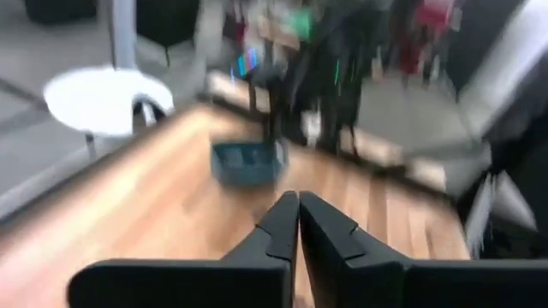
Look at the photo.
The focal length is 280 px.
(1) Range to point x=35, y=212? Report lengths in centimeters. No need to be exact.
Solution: 40cm, roughly.
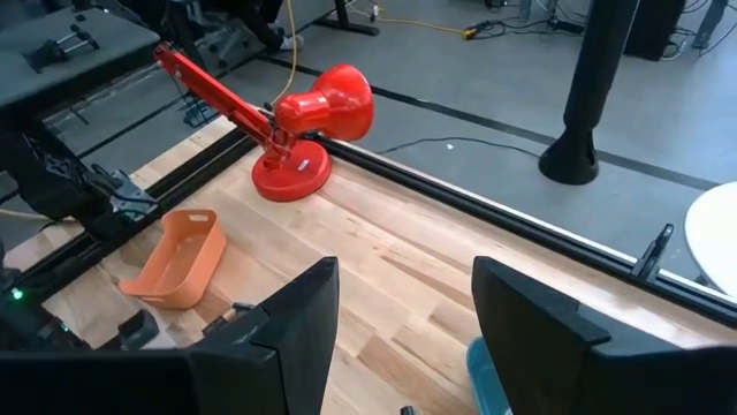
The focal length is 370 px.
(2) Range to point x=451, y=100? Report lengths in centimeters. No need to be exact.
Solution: 237cm, roughly.
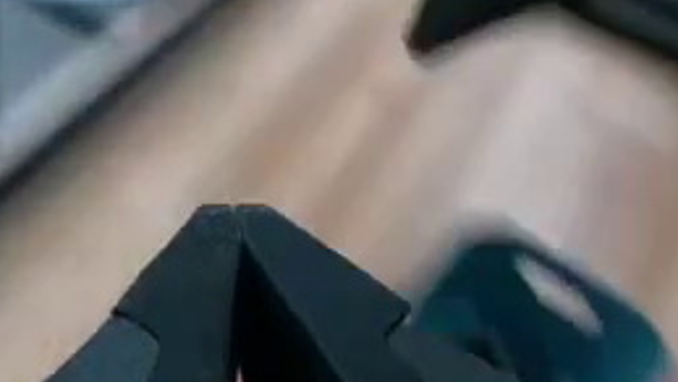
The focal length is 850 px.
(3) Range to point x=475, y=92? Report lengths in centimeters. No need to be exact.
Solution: 58cm, roughly.
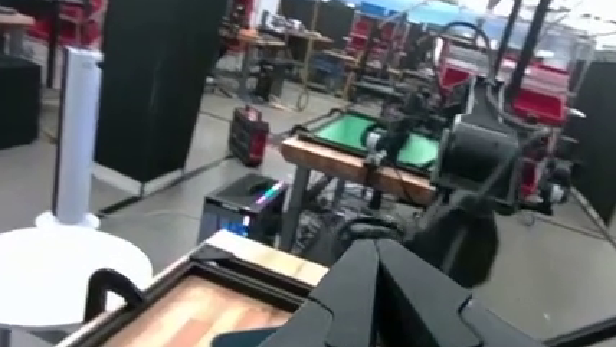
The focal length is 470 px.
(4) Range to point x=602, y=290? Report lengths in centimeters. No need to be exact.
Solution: 332cm, roughly.
